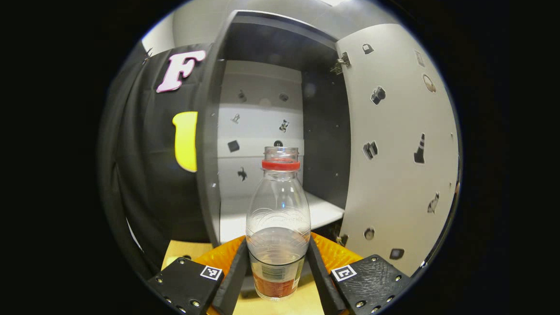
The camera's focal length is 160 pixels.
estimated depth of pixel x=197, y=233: 586 millimetres
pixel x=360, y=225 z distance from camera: 329 millimetres
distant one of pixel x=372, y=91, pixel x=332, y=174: pixel x=332, y=174
